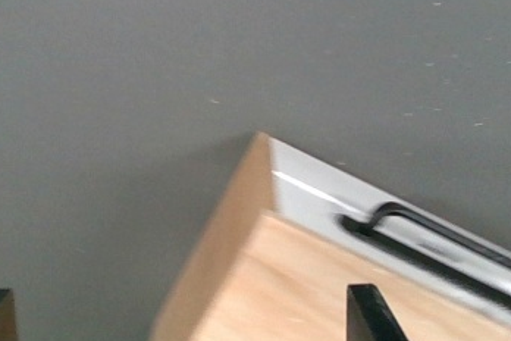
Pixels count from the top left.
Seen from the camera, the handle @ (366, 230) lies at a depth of 17 inches.
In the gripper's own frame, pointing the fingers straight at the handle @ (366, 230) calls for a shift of 5 inches right and 2 inches down.
